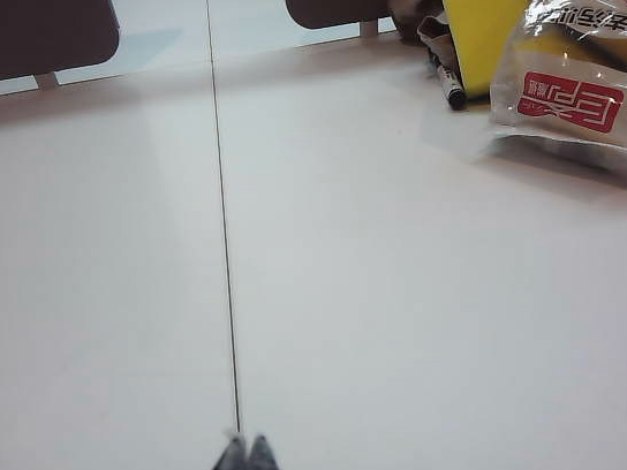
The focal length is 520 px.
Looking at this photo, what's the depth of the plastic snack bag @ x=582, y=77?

Approximately 34.7 centimeters.

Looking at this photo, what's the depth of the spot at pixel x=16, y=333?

Approximately 29.7 centimeters.

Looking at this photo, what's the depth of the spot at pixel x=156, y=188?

Approximately 41.6 centimeters.

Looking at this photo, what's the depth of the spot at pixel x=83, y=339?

Approximately 28.8 centimeters.

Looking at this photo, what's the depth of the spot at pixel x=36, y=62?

Approximately 60.3 centimeters.

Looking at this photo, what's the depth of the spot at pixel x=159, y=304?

Approximately 30.5 centimeters.

